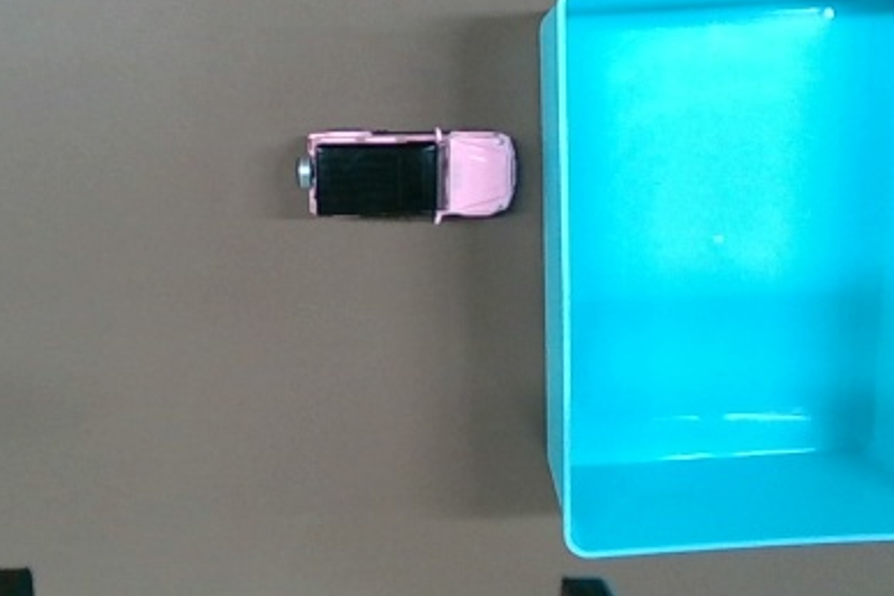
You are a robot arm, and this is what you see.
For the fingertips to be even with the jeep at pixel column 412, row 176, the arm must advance 14.9 inches.
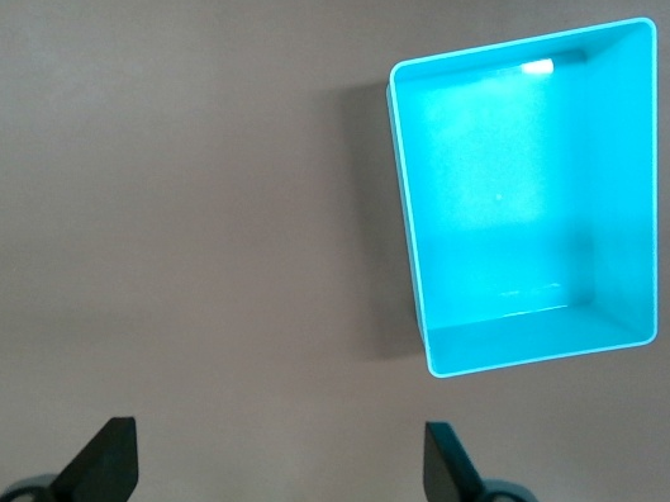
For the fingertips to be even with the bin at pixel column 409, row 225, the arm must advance 14.6 inches.
